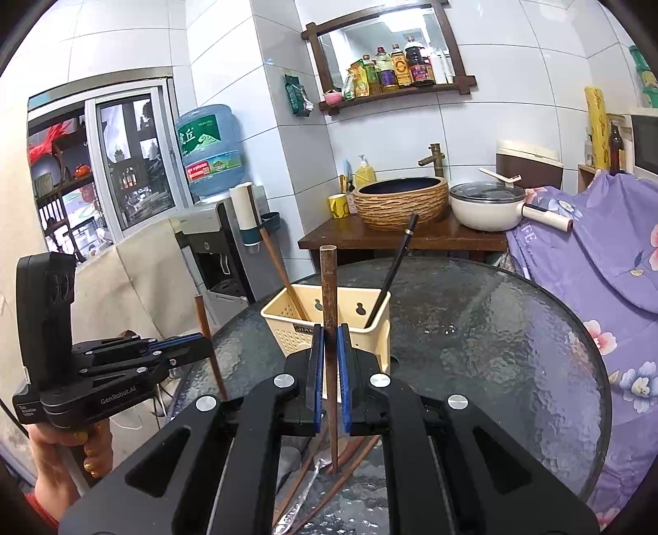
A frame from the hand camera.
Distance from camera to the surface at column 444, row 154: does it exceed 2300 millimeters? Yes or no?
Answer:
No.
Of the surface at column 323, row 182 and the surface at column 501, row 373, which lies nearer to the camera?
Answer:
The surface at column 501, row 373.
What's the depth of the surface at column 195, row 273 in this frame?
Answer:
1130 millimeters.
